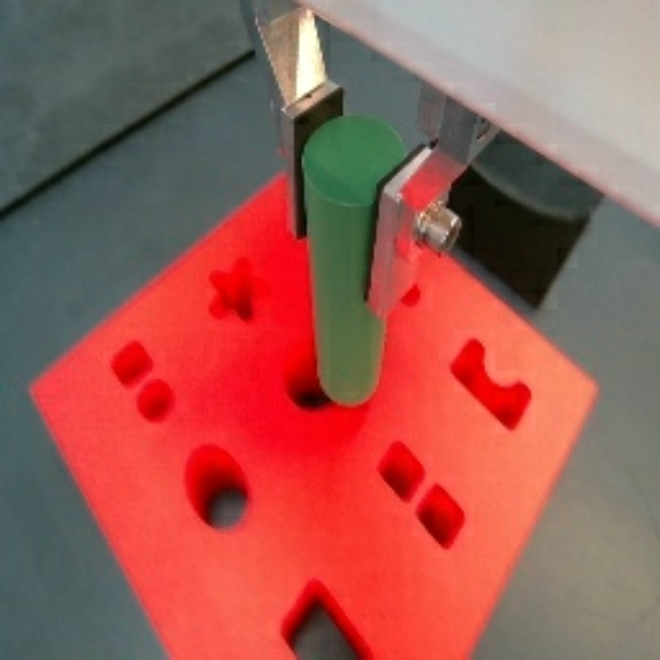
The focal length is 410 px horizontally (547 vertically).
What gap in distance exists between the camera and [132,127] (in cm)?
39.2

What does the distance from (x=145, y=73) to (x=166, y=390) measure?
0.929ft

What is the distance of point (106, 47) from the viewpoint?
0.37 meters

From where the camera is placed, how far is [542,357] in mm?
234

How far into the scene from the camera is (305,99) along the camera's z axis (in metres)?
0.13

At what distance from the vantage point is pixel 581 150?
0.212 feet

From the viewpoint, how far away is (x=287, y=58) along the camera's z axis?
0.12 m

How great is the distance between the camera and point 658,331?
0.31 meters

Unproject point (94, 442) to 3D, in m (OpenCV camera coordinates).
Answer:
(-0.117, 0.042, 0.206)

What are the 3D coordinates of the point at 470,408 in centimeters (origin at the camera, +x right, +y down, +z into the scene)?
(8.1, 3.1, 22.0)

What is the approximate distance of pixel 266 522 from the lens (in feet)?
0.63

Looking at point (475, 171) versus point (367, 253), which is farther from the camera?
point (475, 171)

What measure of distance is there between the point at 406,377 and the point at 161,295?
0.15 meters

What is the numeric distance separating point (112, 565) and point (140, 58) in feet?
1.12

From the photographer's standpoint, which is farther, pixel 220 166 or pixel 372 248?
pixel 220 166

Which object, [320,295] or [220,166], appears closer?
[320,295]

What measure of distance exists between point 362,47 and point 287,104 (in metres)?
0.40

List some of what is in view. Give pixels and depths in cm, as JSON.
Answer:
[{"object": "red block", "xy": [155, 504], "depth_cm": 19.4}]
